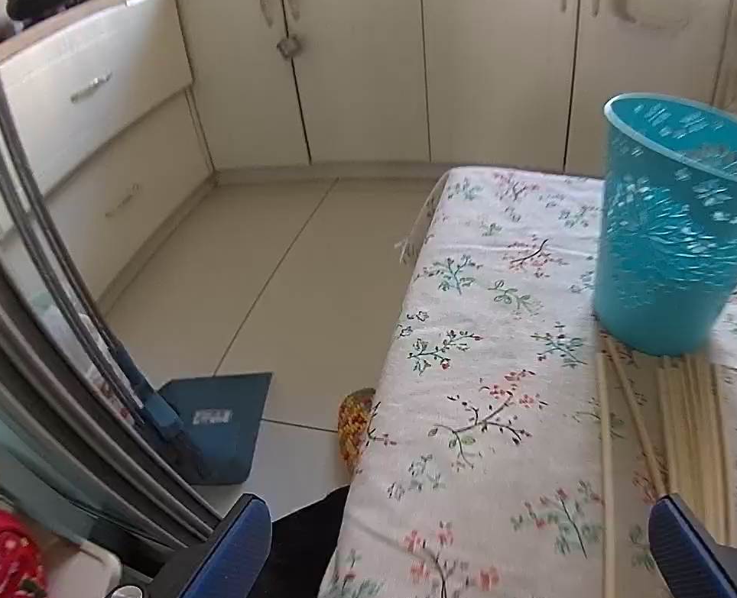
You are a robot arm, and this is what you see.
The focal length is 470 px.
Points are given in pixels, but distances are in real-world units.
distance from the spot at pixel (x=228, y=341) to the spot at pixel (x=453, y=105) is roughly 81.5 centimeters
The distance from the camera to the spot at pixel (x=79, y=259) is 103.4 centimeters.
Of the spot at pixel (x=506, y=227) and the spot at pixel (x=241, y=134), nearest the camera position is the spot at pixel (x=506, y=227).
